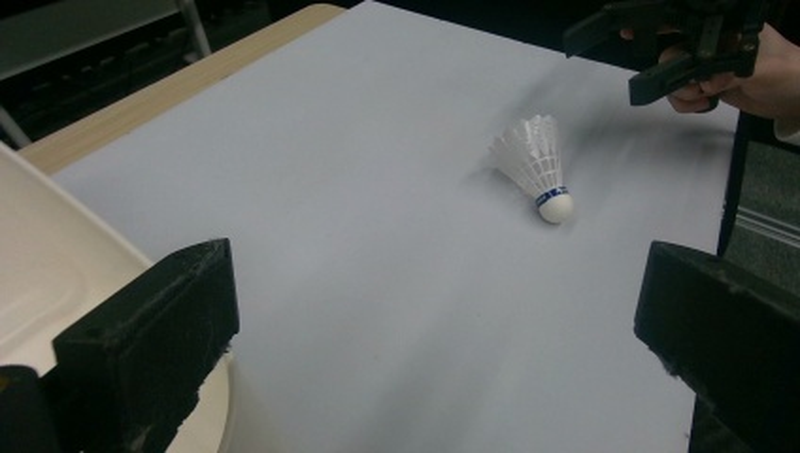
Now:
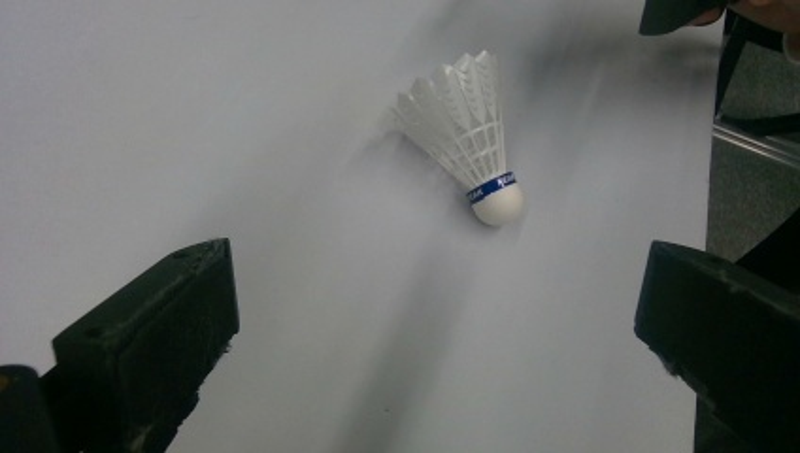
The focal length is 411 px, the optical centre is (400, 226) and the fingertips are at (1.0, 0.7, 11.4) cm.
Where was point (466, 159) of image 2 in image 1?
[536, 177]
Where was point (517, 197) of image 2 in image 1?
[570, 202]
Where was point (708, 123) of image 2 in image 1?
[720, 180]
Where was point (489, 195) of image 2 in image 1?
[550, 199]
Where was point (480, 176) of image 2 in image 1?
[544, 188]
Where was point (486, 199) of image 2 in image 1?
[548, 202]
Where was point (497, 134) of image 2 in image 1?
[556, 163]
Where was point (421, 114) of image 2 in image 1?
[508, 149]
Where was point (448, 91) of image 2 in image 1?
[525, 135]
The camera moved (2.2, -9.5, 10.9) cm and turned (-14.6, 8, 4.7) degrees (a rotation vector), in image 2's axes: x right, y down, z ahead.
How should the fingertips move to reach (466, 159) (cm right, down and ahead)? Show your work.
Same point in image 1: (536, 177)
Lens distortion: small
Corrected for the turn = (536, 177) rotated by (14.6, -8, -4.7) degrees = (473, 59)
Parallax in y = 59 - 159 = -100 px
Pixels from centre = 59 - 226 = -167 px
Depth = (focal length * move down - pixels from centre * move ahead) / parallax = (411 * (-9.5) - (-167) * 10.9) / (-100) = (-3904.5 - (-1820.3)) / (-100) = -2084.2 / (-100) = 20.8 cm
Right of the camera = (x - centre x) * depth / focal length = (466 - 400) * 20.8 / 411 = 3.3 cm
Down from the camera = (y - centre y) * depth / focal length = (159 - 226) * 20.8 / 411 = -3.4 cm
From the fingertips = (right, down, depth) - fingertips = (3.3, -3.4, 20.8) - (1.0, 0.7, 11.4) = (2.3, -4.1, 9.4) cm
Between the fingers? no
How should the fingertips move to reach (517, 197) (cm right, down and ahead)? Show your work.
Same point in image 1: (570, 202)
Lens distortion: small
Corrected for the turn = (570, 202) rotated by (14.6, -8, -4.7) degrees = (506, 85)
Parallax in y = 85 - 197 = -112 px
Pixels from centre = 85 - 226 = -141 px
Depth = (focal length * move down - pixels from centre * move ahead) / parallax = (411 * (-9.5) - (-141) * 10.9) / (-112) = (-3904.5 - (-1536.9)) / (-112) = -2367.6 / (-112) = 21.1 cm
Right of the camera = (x - centre x) * depth / focal length = (517 - 400) * 21.1 / 411 = 6.0 cm
Down from the camera = (y - centre y) * depth / focal length = (197 - 226) * 21.1 / 411 = -1.5 cm
From the fingertips = (right, down, depth) - fingertips = (6.0, -1.5, 21.1) - (1.0, 0.7, 11.4) = (5.0, -2.2, 9.7) cm
Between the fingers? no
